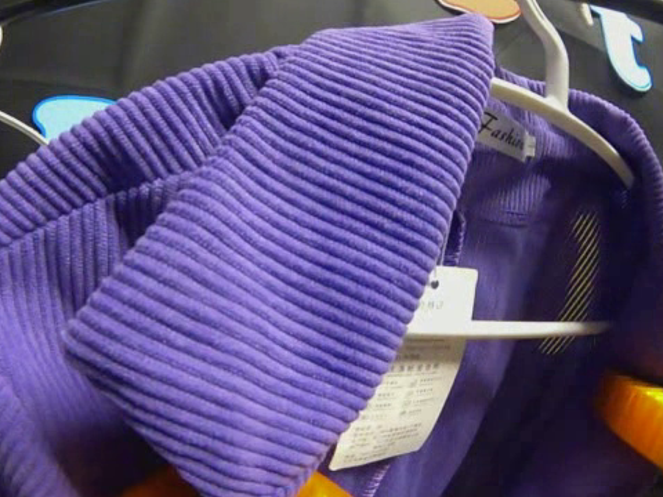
is the spot at pixel <32, 348> further away than 20cm from cam Answer: no
How far does the camera sit from the spot at pixel <71, 251>? Answer: 9.0cm
What depth would a depth sensor at the camera report for the spot at pixel <551, 35>? Answer: 14.8cm
When you look at this picture and think about how far things are from the camera, which would you say is nearer, the spot at pixel <510, 236> or the spot at pixel <115, 64>? Answer: the spot at pixel <510, 236>
How far is the spot at pixel <539, 240> from me, looking through this camera? Answer: 18.8cm
What's the camera's distance to the spot at pixel <112, 193>? Answer: 9.3cm
What distance separates the spot at pixel <32, 348> from the spot at pixel <551, 35>? Answer: 21.9cm
